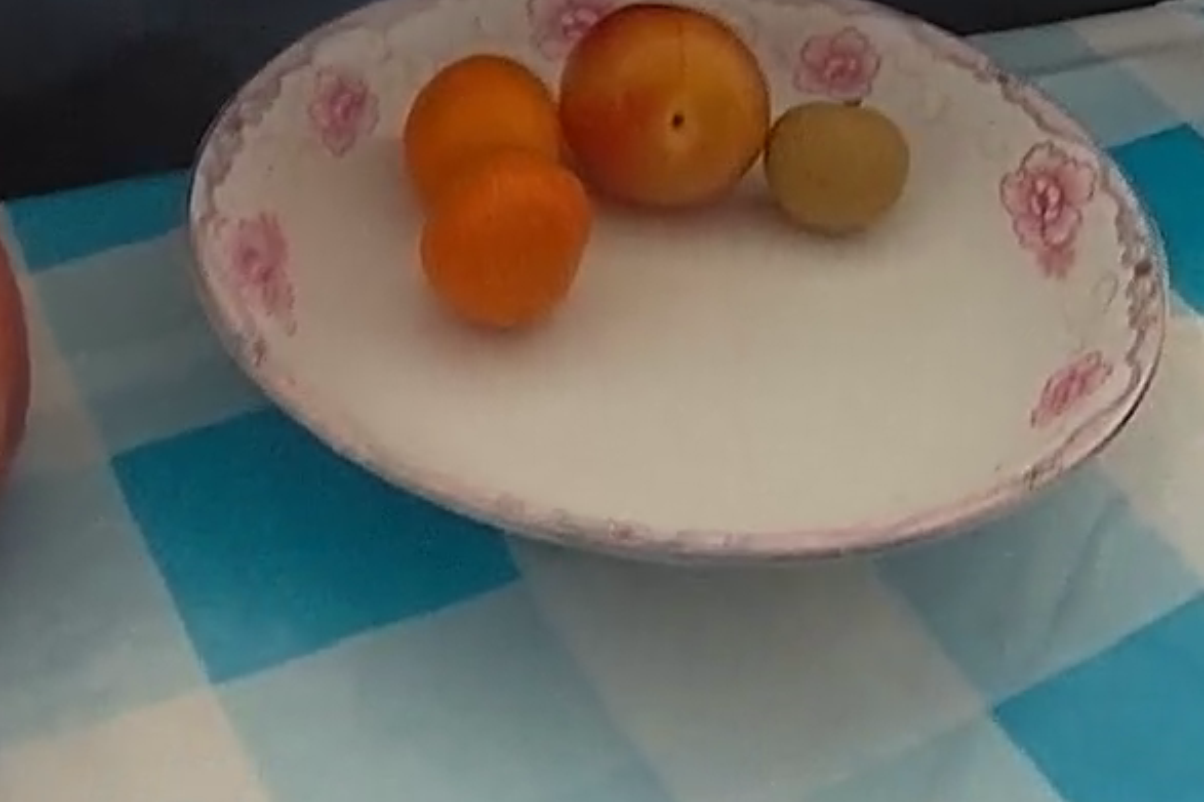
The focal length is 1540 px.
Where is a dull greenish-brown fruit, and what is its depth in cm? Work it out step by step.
Position in the image: (837, 167)
Endpoints: (836, 103), (836, 238)
Size in the image = 238 - 103 = 135 px
Real size ≈ 2.8 cm
Distance from the camera = focal length · real size / size in the image = 1540 · 2.8 / 135 = 31.9 cm
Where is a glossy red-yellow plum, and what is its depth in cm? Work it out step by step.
Position in the image: (667, 105)
Endpoints: (558, 107), (770, 107)
Size in the image = 770 - 558 = 212 px
Real size ≈ 4.3 cm
Distance from the camera = focal length · real size / size in the image = 1540 · 4.3 / 212 = 31.2 cm
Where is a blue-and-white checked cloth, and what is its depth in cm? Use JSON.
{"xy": [294, 608], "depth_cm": 24.9}
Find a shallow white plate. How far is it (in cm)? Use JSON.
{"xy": [704, 444], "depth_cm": 27.1}
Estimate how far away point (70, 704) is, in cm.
23.1
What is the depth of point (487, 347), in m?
0.284
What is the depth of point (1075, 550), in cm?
26.5
